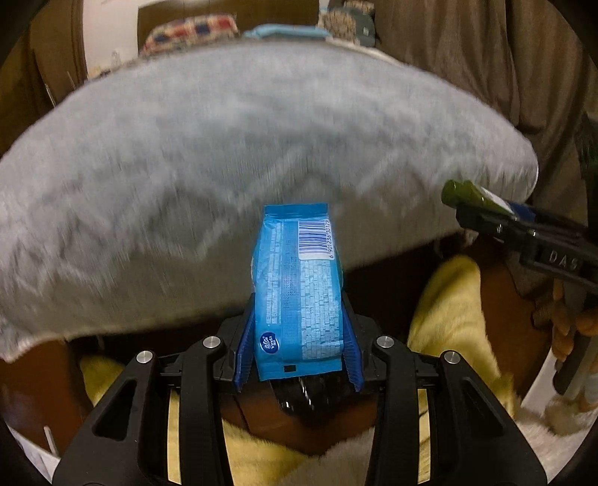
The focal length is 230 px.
The z-distance from the camera to pixel [271, 409] is 42 cm.
The front-to-back separation from pixel [287, 340] back to pixel [292, 76] is 13 cm.
In this photo, of pixel [304, 226] and pixel [177, 316], the one closer to the camera is pixel [304, 226].
Relative to the camera, pixel [148, 164] sits at a depth of 13 cm.
